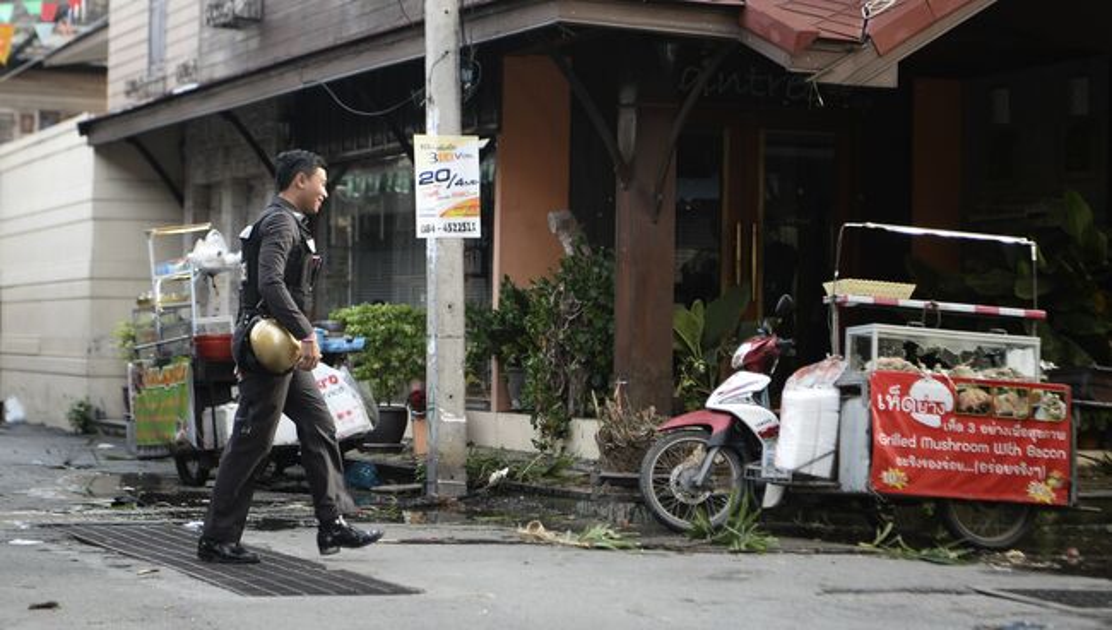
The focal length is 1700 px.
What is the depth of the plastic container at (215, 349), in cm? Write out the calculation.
Edge pixels: (194, 347), (232, 347)
True span ≈ 29.3 cm
Span in the image = 232 - 194 = 38 px
Depth = focal length × true span / span in the image = 1700 × 29.3 / 38 = 1310.8 cm
